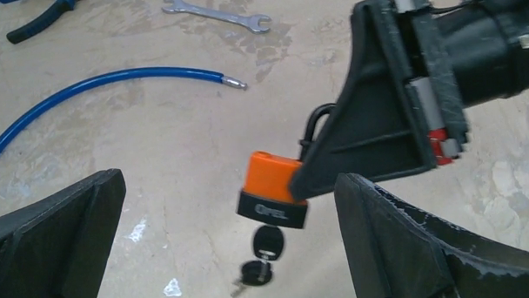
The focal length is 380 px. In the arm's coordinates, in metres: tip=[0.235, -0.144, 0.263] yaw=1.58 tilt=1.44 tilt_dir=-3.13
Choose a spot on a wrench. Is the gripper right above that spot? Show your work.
Wrench: pixel (251, 21)
Going straight down, the gripper lands at: (252, 293)
Gap right in the image ~ 0.003 m
Gap up in the image ~ 0.363 m
Image right, in the arm's axes = (cos(yaw), sin(yaw)) = (cos(1.58), sin(1.58)) = (-0.009, 1.000)
Image up, in the arm's axes = (-sin(yaw), cos(yaw)) = (-1.000, -0.009)
Move = gap right * image right + gap up * image up = 0.003 * (-0.009, 1.000) + 0.363 * (-1.000, -0.009) = (-0.363, 0.000) m
Goal = tip + move = (0.235, -0.144) + (-0.363, 0.000) = (-0.128, -0.144) m
Length of the move = sqrt((-0.363)**2 + 0.000**2) = 0.363 m
Lined up (within 0.02 m)? 0.363 >= 0.02, so no
